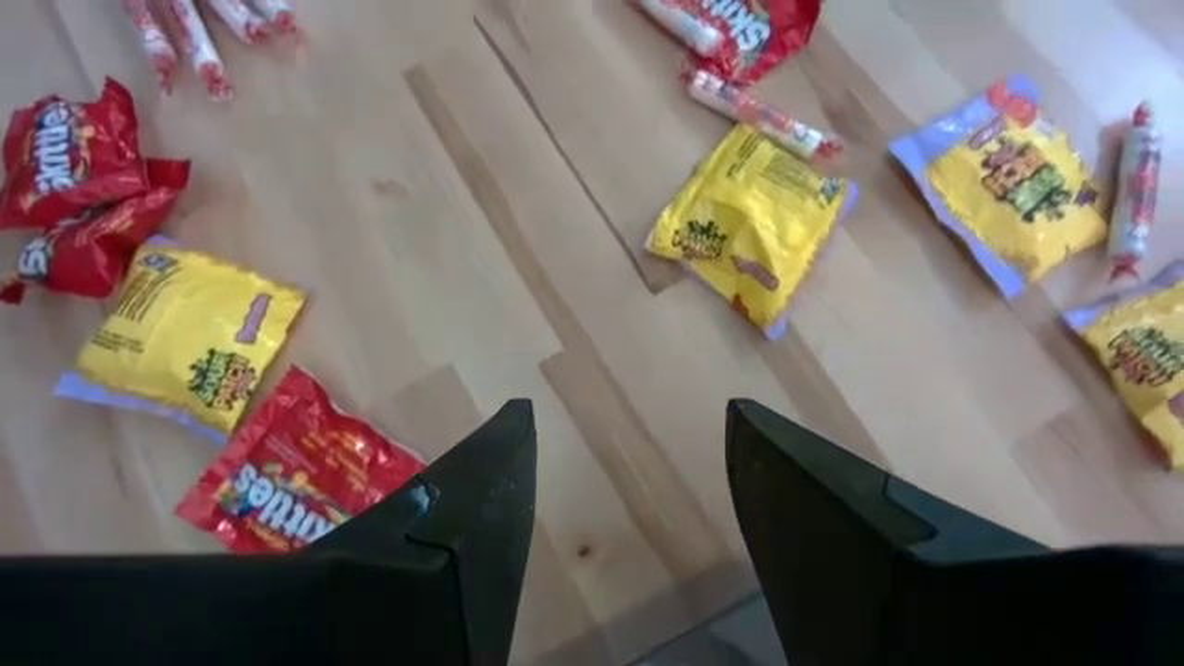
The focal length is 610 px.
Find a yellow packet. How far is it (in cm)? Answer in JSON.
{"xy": [752, 221], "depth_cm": 24.3}
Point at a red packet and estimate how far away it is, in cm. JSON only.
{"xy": [287, 461], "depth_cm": 23.8}
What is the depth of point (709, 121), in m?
0.28
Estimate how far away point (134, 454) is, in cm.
24.8
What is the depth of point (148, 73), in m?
0.29
